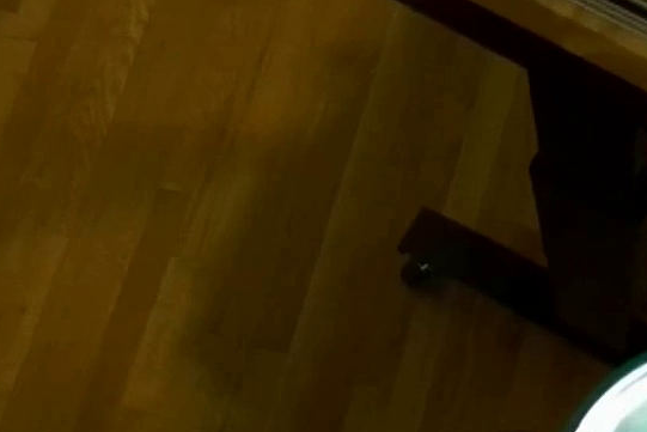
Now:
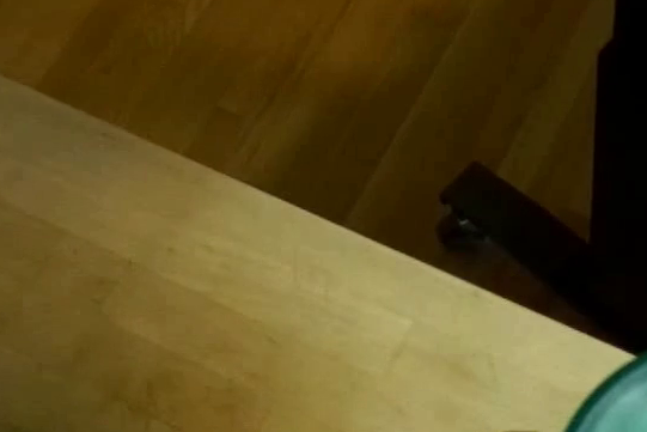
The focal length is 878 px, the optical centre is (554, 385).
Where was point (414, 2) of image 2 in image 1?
[328, 43]
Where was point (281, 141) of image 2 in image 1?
[229, 212]
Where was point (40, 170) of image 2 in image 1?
out of view
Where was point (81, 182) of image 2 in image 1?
out of view
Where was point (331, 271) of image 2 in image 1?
out of view
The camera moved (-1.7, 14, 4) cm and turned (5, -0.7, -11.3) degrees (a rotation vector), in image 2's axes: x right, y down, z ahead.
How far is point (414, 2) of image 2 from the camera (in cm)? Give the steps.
In image 1: (328, 43)
Lens distortion: small
Corrected for the turn = (328, 43) rotated by (-5, 0.7, 11.3) degrees = (408, 94)
Shift in y = 94 − 2 = 92 px
Pixels from centre = 94 − 385 = -291 px
Depth = (focal length × move down − pixels from centre × move ahead) ÷ shift = (878 × 14 − (-291) × 4) ÷ 92 = (12292 − (-1164)) ÷ 92 = 13456 ÷ 92 = 146.3 cm
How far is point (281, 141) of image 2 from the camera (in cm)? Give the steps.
In image 1: (229, 212)
Lens distortion: small
Corrected for the turn = (229, 212) rotated by (-5, 0.7, 11.3) degrees = (278, 233)
Shift in y = 233 − 141 = 92 px
Pixels from centre = 233 − 385 = -152 px
Depth = (focal length × move down − pixels from centre × move ahead) ÷ shift = (878 × 14 − (-152) × 4) ÷ 92 = (12292 − (-608)) ÷ 92 = 12900 ÷ 92 = 140.2 cm
